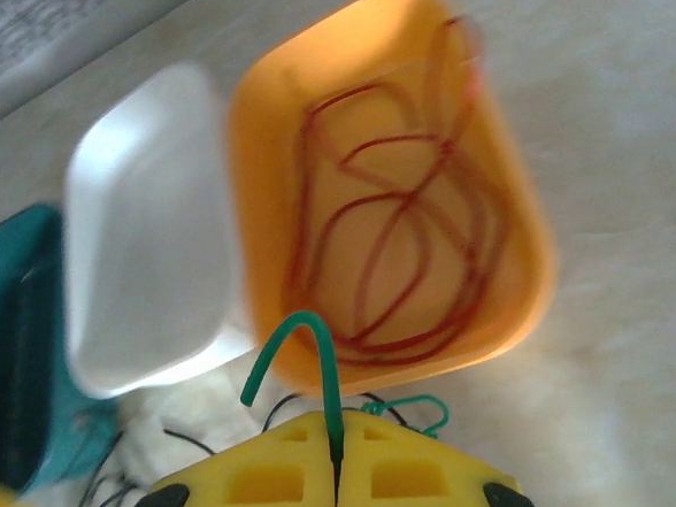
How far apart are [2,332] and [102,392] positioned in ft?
0.708

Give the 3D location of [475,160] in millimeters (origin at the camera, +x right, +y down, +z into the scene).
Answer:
(86, -58, 285)

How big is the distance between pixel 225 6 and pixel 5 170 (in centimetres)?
36.3

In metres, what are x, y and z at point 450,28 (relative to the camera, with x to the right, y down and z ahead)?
(0.064, -0.128, 0.260)

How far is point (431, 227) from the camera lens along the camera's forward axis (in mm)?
297

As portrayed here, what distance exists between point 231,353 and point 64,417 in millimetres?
137

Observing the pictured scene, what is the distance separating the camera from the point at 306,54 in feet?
1.069

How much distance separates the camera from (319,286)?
318 millimetres

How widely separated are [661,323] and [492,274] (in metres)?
0.087

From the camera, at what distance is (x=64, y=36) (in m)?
0.537

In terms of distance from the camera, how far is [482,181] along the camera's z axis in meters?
0.285

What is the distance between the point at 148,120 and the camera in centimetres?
38.3

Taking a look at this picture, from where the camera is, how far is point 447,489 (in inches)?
2.48

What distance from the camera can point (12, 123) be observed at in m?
0.601

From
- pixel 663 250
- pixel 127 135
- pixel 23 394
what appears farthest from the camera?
pixel 23 394

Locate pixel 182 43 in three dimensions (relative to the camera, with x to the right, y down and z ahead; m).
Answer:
(-0.167, -0.225, 0.483)

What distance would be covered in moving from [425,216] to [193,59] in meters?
0.317

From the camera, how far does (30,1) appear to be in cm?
49.5

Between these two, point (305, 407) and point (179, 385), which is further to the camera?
point (179, 385)

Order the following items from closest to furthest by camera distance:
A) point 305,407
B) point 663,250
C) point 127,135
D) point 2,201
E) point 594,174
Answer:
point 663,250 → point 594,174 → point 305,407 → point 127,135 → point 2,201

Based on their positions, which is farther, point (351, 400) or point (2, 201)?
point (2, 201)

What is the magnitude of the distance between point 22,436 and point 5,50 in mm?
455

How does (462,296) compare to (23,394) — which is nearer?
(462,296)
